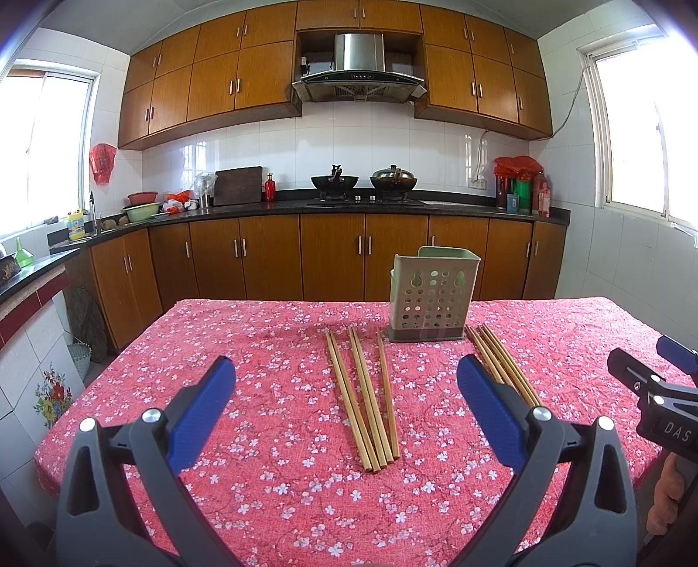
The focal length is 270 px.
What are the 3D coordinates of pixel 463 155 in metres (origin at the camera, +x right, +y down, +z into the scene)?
(0.946, -1.053, 1.855)

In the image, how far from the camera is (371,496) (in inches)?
6.84

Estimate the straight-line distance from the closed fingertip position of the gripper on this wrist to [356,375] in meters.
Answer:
0.224

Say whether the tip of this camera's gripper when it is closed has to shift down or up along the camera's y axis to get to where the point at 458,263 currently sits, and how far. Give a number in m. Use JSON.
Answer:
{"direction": "up", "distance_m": 0.066}

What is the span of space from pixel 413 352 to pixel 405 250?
1.230 meters

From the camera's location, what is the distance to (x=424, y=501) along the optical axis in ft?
0.538

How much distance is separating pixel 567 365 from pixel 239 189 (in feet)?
7.069

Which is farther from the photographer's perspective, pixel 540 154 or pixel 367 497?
pixel 540 154

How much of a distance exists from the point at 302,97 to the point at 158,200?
1.587 meters

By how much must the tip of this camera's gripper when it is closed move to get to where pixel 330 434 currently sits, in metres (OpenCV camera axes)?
(-0.017, 0.118, 0.113)

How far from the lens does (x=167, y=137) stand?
161.3 centimetres

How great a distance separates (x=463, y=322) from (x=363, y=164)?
1.781 m

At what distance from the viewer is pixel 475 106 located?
139.8cm

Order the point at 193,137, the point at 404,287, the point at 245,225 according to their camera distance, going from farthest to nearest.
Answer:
the point at 193,137 > the point at 245,225 > the point at 404,287

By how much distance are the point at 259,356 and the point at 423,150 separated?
201.6cm

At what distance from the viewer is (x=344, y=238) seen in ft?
5.001

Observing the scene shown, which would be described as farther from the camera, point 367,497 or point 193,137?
point 193,137

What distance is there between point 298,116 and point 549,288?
2.353 meters

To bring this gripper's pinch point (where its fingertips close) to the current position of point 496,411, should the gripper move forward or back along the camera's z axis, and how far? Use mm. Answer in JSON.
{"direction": "back", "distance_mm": 57}

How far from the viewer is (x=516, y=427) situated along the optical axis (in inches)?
2.38

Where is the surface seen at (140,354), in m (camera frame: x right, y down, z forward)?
(-0.338, 0.113, 0.330)

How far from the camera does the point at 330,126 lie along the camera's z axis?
1794 millimetres

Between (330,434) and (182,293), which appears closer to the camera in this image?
(330,434)

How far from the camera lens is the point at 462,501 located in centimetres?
15.7

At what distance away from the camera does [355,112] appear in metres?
1.757

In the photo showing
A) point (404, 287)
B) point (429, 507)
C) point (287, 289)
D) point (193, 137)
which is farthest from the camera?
point (193, 137)

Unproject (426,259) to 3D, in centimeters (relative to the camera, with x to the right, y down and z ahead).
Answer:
(11.0, -3.5, 36.2)
